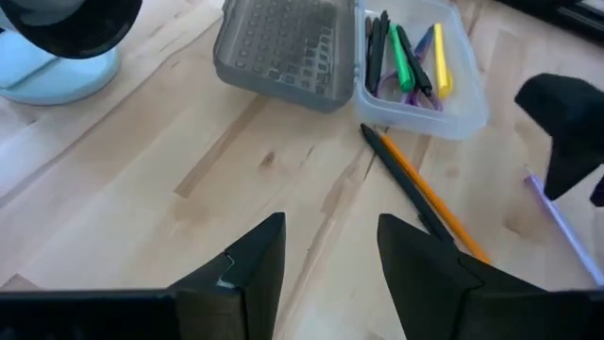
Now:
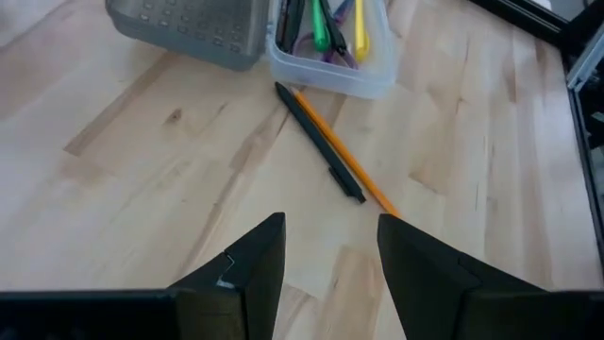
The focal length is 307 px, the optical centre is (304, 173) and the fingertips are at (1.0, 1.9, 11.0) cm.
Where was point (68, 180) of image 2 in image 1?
[179, 220]
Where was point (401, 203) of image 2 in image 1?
[495, 253]
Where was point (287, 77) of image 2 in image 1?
[372, 119]
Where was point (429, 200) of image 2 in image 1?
[527, 251]
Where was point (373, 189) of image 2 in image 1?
[465, 238]
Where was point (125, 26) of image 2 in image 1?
[225, 74]
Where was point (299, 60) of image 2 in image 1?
[386, 104]
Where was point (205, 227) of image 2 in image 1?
[301, 272]
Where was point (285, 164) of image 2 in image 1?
[374, 209]
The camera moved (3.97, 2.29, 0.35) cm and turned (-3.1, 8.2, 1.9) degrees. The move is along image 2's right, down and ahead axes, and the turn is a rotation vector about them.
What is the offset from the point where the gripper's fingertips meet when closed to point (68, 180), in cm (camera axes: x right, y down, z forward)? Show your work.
Same point in image 1: (179, 220)
Lens distortion: small
With the camera's turn undone = (179, 220) rotated by (3.1, -8.2, -1.9) degrees = (127, 211)
Parallax in x = 127 - 68 = 59 px
Pixels from centre = 127 - 304 = -177 px
Depth = (focal length * move right - pixels from centre * move ahead) / parallax = (307 * 3.97 - (-177) * 0.35) / 59 = (1218.79 - (-61.95)) / 59 = 1280.74 / 59 = 21.7 cm
Right of the camera: about -17.0 cm
Down from the camera: about 0.6 cm
Offset = (right, down, depth) - fingertips = (-17.0, 0.6, 21.7) - (1.0, 1.9, 11.0) = (-18.0, -1.3, 10.7) cm
Between the fingers? no
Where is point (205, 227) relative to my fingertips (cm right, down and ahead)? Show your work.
Same point in image 1: (301, 272)
Lens distortion: small
With the camera's turn undone = (301, 272) rotated by (3.1, -8.2, -1.9) degrees = (260, 256)
Parallax in x = 260 - 205 = 55 px
Pixels from centre = 260 - 304 = -44 px
Depth = (focal length * move right - pixels from centre * move ahead) / parallax = (307 * 3.97 - (-44) * 0.35) / 55 = (1218.79 - (-15.4)) / 55 = 1234.19 / 55 = 22.4 cm
Right of the camera = (x - centre x) * depth / focal length = (205 - 304) * 22.4 / 307 = -7.2 cm
Down from the camera = (y - centre y) * depth / focal length = (227 - 173) * 22.4 / 307 = 3.9 cm
Offset = (right, down, depth) - fingertips = (-7.2, 3.9, 22.4) - (1.0, 1.9, 11.0) = (-8.2, 2.0, 11.4) cm
Between the fingers? no
